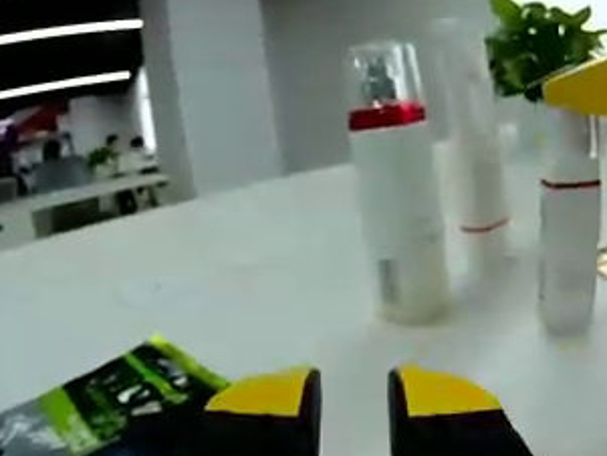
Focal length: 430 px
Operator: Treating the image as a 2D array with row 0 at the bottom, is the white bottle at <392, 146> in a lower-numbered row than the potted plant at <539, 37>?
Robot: Yes
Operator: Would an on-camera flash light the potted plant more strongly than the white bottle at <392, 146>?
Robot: No
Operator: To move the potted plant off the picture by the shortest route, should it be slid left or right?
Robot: Right
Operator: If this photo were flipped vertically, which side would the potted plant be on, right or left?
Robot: Right
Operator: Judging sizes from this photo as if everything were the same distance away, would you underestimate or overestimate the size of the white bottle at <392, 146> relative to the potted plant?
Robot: Overestimate
